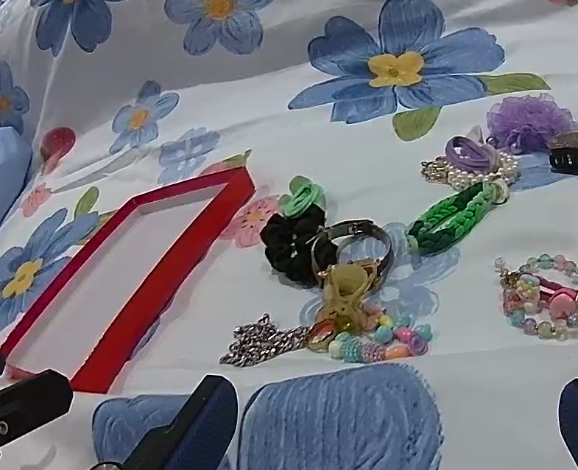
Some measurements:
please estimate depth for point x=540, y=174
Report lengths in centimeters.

Depth: 31.3 centimeters.

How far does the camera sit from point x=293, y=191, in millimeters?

It's about 406 millimeters away.

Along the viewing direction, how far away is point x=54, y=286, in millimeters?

Close to 489 millimeters.

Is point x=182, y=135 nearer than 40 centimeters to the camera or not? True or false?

false

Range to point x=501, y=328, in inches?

8.8 inches.

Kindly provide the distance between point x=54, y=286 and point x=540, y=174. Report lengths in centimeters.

Around 52.1 centimeters, point to point.

